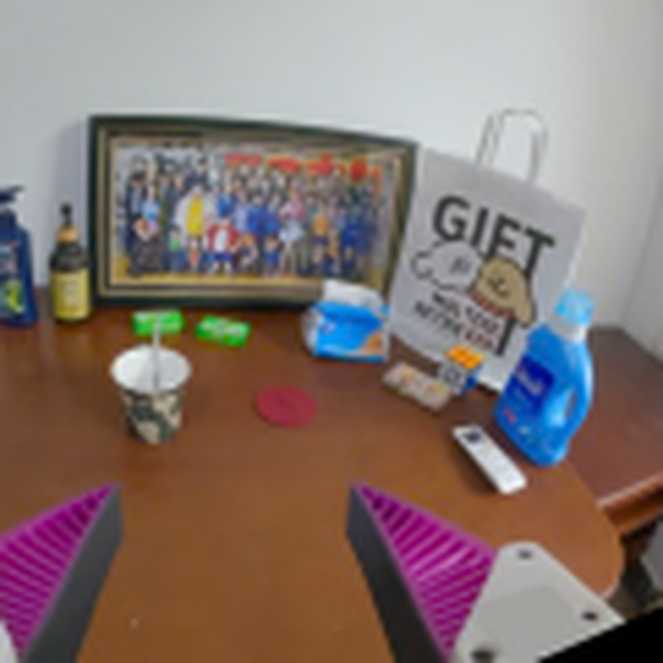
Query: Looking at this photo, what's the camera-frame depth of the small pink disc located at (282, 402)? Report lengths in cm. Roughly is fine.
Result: 69 cm.
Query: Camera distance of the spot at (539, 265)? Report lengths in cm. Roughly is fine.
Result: 70 cm.
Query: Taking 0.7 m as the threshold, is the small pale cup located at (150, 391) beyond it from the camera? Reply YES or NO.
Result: NO.
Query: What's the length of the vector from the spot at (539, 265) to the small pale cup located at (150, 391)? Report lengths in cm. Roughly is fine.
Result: 59 cm.
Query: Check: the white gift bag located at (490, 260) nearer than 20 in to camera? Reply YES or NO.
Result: NO.
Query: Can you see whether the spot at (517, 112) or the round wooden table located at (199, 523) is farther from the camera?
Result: The spot at (517, 112).
